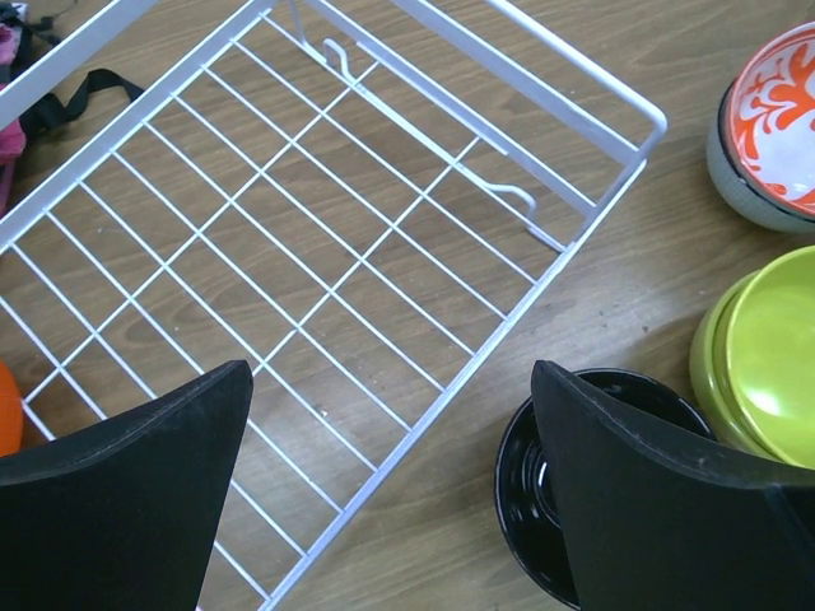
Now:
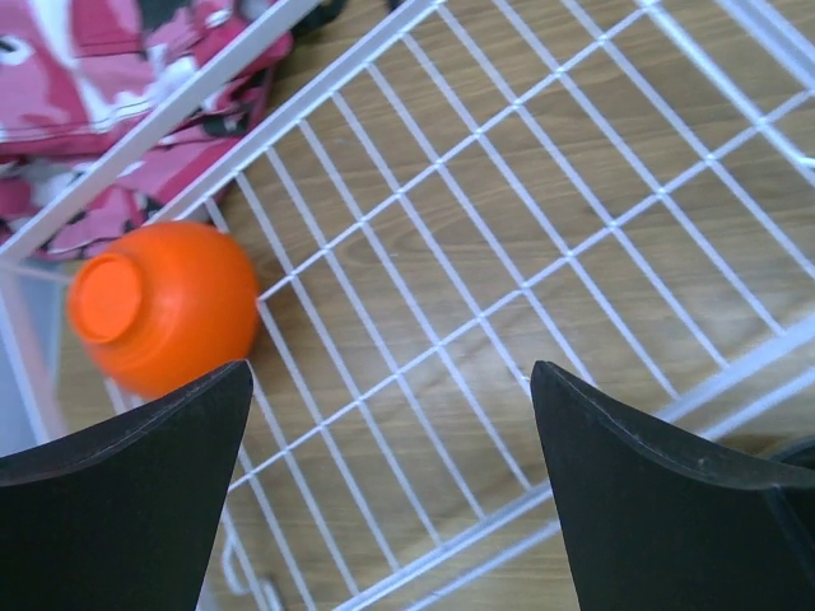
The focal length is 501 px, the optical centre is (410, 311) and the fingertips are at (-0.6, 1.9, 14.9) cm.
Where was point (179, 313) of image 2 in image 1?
out of view
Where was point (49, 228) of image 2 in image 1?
out of view
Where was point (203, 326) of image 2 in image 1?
out of view
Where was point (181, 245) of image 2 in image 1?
out of view
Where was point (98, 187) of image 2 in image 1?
out of view
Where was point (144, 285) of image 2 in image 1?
out of view
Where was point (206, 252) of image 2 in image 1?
out of view
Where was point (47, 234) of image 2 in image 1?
out of view
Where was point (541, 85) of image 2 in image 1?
[280, 154]
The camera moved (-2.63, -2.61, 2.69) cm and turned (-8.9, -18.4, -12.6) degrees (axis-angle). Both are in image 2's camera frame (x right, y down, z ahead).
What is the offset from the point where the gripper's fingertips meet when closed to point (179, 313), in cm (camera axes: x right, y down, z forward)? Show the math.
In image 1: out of view, so can't triangulate
Estimated depth ~ 26.0 cm
Right of the camera = (x - centre x) * depth / focal length = (179 - 410) * 26.0 / 501 = -12.0 cm
Down from the camera = (y - centre y) * depth / focal length = (313 - 311) * 26.0 / 501 = 0.1 cm
Offset = (right, down, depth) - fingertips = (-12.0, 0.1, 26.0) - (-0.6, 1.9, 14.9) = (-11.4, -1.8, 11.1) cm
Between the fingers? no
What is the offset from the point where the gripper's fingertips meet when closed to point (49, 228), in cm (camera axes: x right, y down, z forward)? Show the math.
In image 1: out of view, so can't triangulate
Estimated depth ~ 28.2 cm
Right of the camera ~ -20.7 cm
Down from the camera ~ -4.7 cm
Offset = (right, down, depth) - fingertips = (-20.7, -4.7, 28.2) - (-0.6, 1.9, 14.9) = (-20.1, -6.6, 13.3) cm
Between the fingers? no
